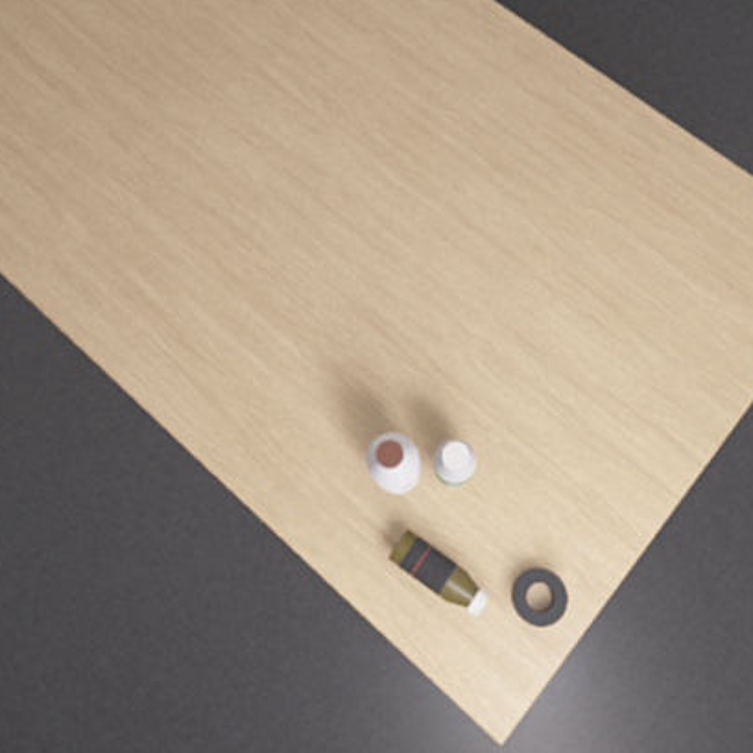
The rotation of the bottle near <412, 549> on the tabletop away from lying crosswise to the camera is 36°.
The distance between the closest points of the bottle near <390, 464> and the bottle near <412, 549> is 0.04 m.
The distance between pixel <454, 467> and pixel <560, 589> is 0.21 m.
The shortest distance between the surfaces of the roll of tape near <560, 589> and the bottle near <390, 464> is 0.17 m.
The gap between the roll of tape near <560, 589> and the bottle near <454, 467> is 0.12 m.
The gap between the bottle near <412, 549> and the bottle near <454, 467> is 0.07 m.
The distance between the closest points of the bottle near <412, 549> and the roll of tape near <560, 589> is 0.03 m.
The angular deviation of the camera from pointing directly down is 14°.
